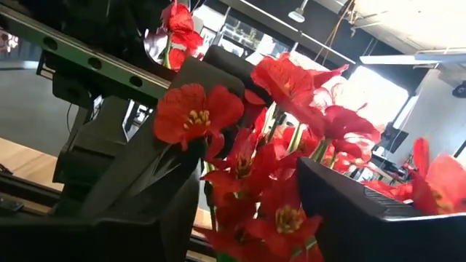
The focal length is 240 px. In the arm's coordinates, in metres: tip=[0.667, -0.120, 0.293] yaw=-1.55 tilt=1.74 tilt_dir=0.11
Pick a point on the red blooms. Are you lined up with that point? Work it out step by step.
Red blooms: at (262, 183)
Spot straight below the gripper: (254, 168)
Error right in the image: about 0.003 m
Error up in the image: about -0.016 m
Image right, in the arm's axes = (cos(yaw), sin(yaw)) = (cos(-1.55), sin(-1.55)) = (0.021, -1.000)
Image up, in the arm's axes = (-sin(yaw), cos(yaw)) = (1.000, 0.021)
Move = error right * image right + error up * image up = 0.003 * (0.021, -1.000) + (-0.016) * (1.000, 0.021) = (-0.016, -0.003) m
Target = tip + move = (0.667, -0.120) + (-0.016, -0.003) = (0.651, -0.123) m
Length of the move = sqrt((-0.016)^2 + (-0.003)^2) = 0.016 m
Lined up (within 0.02 m)? 0.016 < 0.02, so yes
